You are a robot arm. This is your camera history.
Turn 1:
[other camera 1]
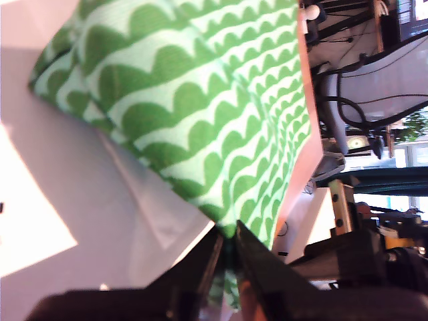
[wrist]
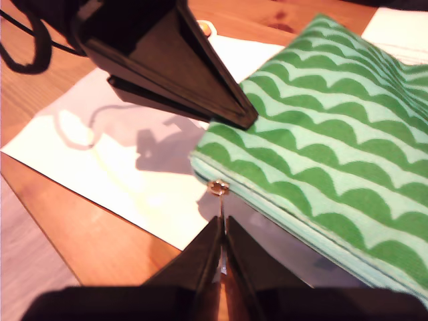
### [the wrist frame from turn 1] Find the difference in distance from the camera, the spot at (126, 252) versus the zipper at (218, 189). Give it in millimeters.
48 mm

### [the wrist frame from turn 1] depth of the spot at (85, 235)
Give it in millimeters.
198 mm

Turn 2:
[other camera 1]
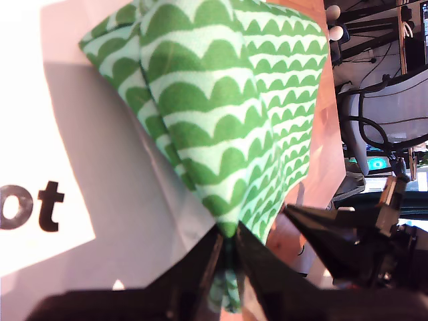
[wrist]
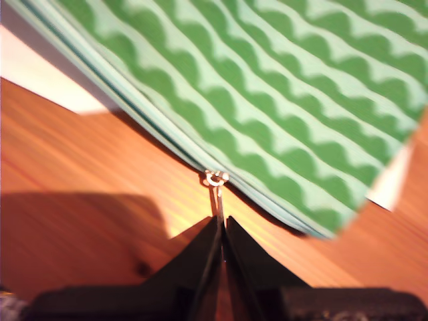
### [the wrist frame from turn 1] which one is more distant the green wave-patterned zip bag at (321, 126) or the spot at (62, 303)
the green wave-patterned zip bag at (321, 126)

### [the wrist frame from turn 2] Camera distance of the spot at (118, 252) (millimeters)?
130 mm

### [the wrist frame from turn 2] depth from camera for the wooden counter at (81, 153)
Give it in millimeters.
137 mm

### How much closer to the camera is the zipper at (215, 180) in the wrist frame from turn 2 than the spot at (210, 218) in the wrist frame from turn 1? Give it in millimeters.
48 mm

